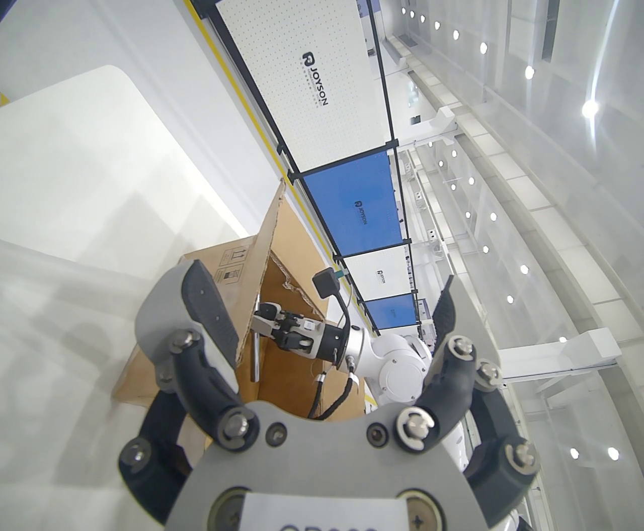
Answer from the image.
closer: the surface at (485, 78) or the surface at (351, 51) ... surface at (351, 51)
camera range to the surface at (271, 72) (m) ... 1.89
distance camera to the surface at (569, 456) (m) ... 4.28
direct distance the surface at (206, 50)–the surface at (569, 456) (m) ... 8.41
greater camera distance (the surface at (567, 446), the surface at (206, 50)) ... surface at (567, 446)
